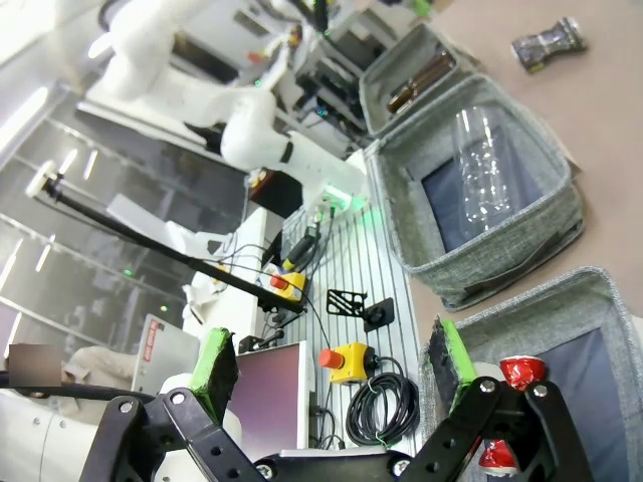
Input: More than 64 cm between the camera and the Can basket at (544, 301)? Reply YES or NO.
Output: NO
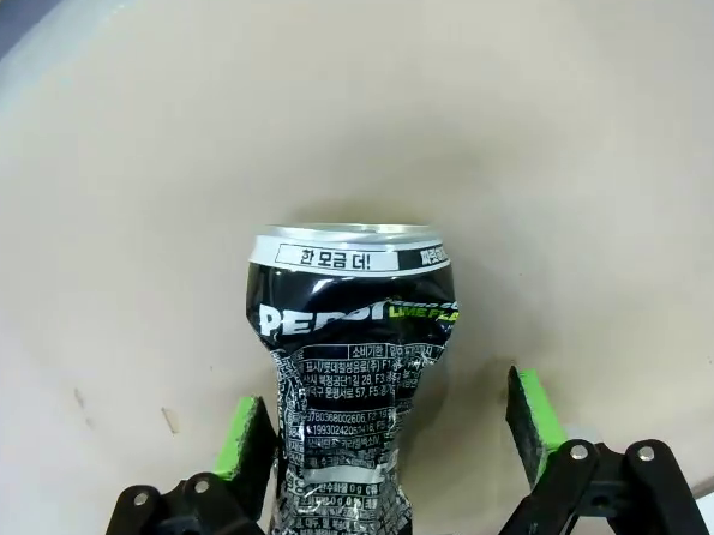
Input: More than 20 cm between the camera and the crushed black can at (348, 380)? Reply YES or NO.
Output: NO
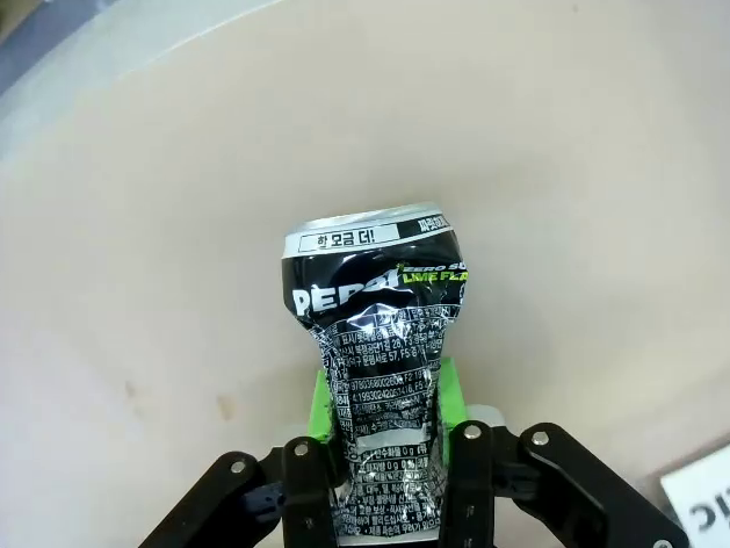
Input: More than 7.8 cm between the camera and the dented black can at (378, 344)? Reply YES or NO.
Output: YES
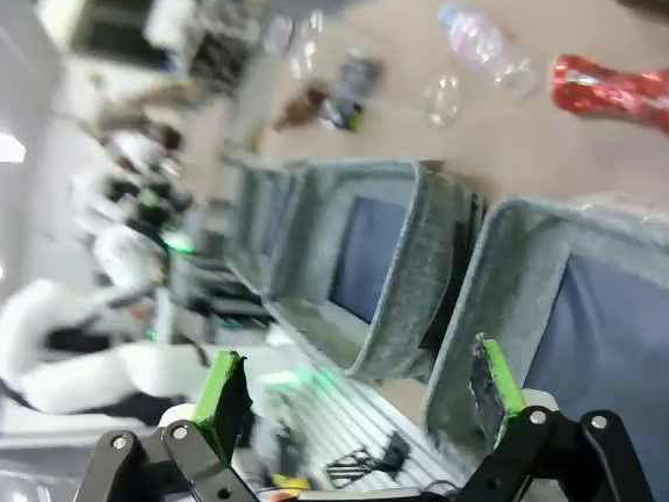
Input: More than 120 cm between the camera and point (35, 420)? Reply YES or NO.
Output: YES
